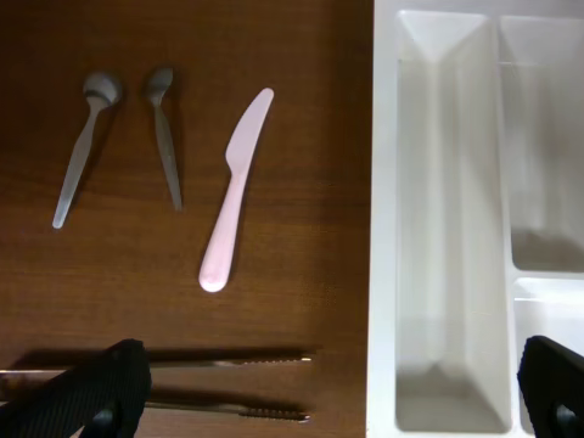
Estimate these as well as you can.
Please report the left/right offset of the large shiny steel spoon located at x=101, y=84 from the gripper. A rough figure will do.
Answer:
196 millimetres left
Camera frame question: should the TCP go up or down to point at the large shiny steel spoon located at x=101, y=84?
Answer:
up
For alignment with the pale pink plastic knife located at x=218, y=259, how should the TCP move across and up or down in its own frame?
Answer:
89 millimetres left, 87 millimetres down
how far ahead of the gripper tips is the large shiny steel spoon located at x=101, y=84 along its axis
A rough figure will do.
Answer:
around 272 millimetres
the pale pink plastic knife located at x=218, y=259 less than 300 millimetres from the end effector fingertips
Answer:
yep
